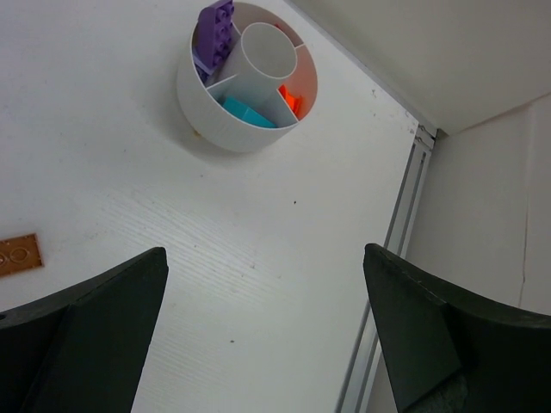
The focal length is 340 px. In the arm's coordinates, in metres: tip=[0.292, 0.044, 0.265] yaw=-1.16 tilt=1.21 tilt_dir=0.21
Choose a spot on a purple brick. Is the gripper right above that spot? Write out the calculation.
Purple brick: pixel (215, 25)
Going straight down, the gripper lands at: (164, 287)
Error right in the image: about 0.006 m
Error up in the image: about 0.243 m
Image right, in the arm's axes = (cos(yaw), sin(yaw)) = (cos(-1.16), sin(-1.16)) = (0.399, -0.917)
Image up, in the arm's axes = (-sin(yaw), cos(yaw)) = (0.917, 0.399)
Move = error right * image right + error up * image up = 0.006 * (0.399, -0.917) + 0.243 * (0.917, 0.399) = (0.225, 0.091) m
Target = tip + move = (0.292, 0.044) + (0.225, 0.091) = (0.517, 0.135) m
Length of the move = sqrt(0.225^2 + 0.091^2) = 0.243 m
Lined up (within 0.02 m)? 0.243 >= 0.02, so no
